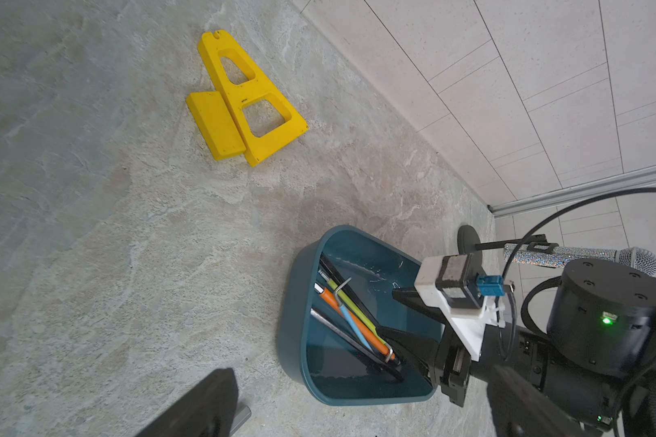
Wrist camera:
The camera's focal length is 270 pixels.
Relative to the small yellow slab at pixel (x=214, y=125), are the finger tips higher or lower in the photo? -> lower
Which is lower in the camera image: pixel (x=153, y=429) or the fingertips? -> pixel (x=153, y=429)
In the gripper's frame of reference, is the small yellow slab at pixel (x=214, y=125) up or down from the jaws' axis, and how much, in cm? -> 4.8 cm up
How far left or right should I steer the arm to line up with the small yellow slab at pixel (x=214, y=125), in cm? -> 14.5 cm to the left
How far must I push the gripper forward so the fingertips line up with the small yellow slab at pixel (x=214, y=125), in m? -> around 0.213 m
